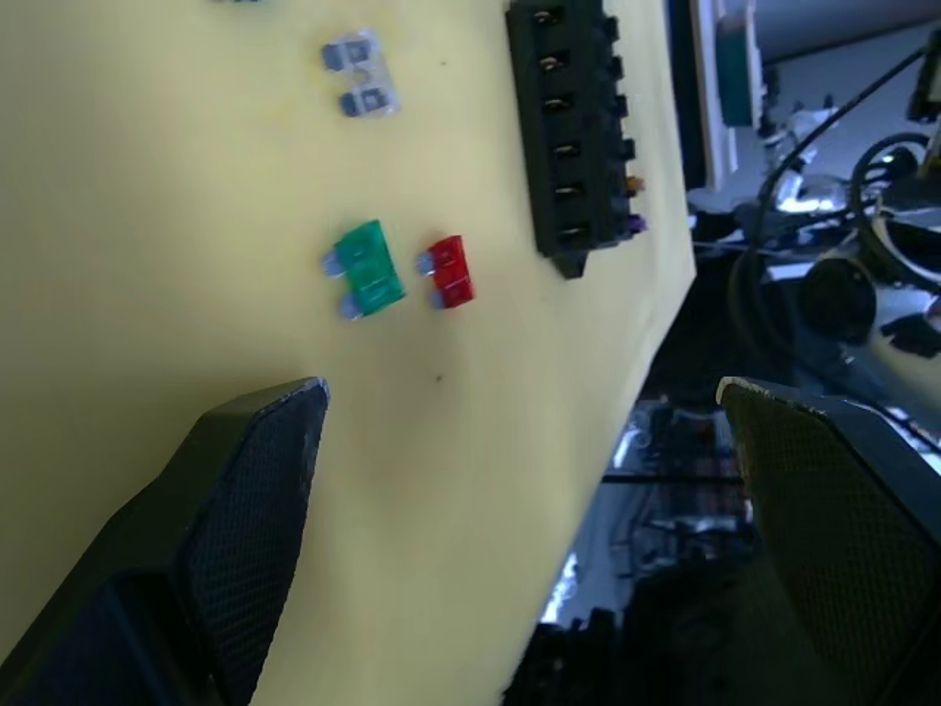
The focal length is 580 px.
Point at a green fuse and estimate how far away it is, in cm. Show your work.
Pixel: (360, 258)
Endpoints: (347, 233), (376, 312)
Size in the image = sqrt((376 - 347)**2 + (312 - 233)**2) = 84 px
Real size ~ 1.8 cm
Distance from the camera = focal length * real size / size in the image = 580 * 1.8 / 84 = 12.4 cm
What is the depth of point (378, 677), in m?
0.111
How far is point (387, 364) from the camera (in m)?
0.127
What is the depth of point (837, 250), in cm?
36.9
